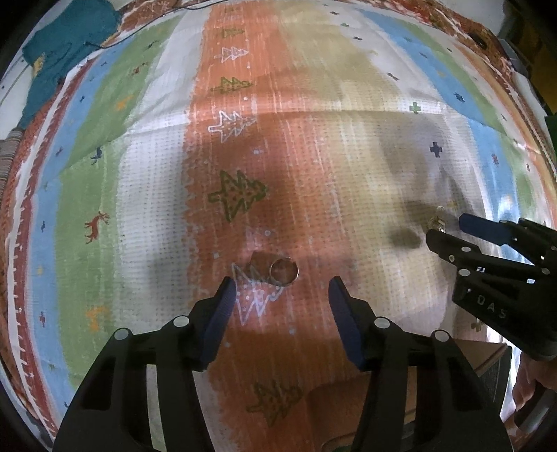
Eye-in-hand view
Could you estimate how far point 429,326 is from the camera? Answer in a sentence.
I'd estimate 130 mm.

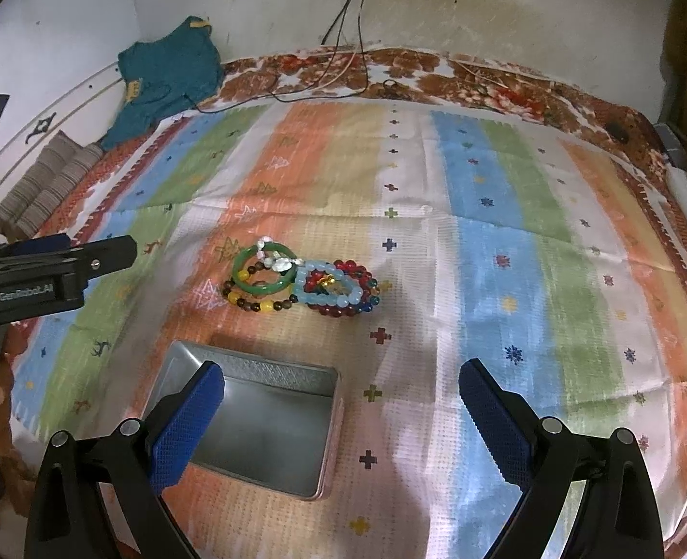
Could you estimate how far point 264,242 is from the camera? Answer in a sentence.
I'd estimate 339 mm.

